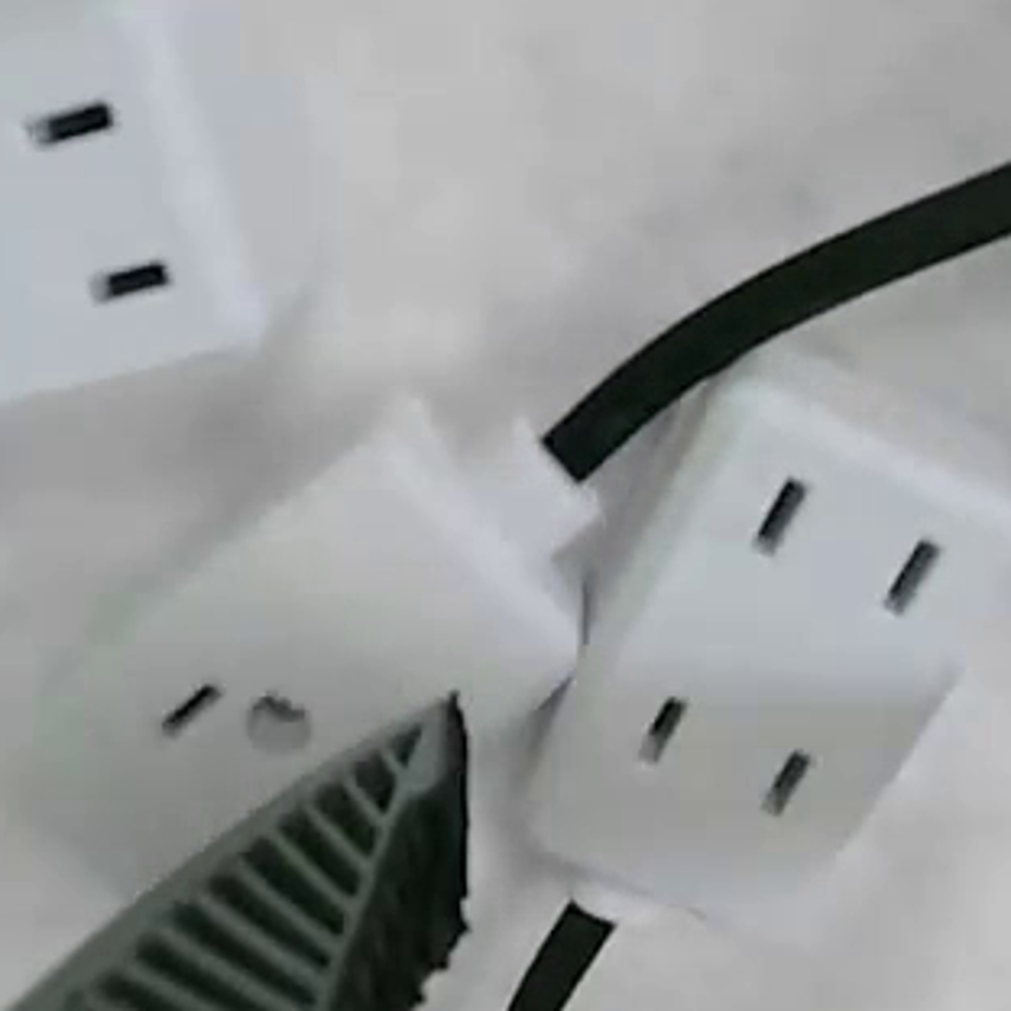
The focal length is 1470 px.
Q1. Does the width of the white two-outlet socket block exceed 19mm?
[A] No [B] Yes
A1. [B] Yes

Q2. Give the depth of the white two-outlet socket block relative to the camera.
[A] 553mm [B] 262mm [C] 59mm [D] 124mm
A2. [D] 124mm

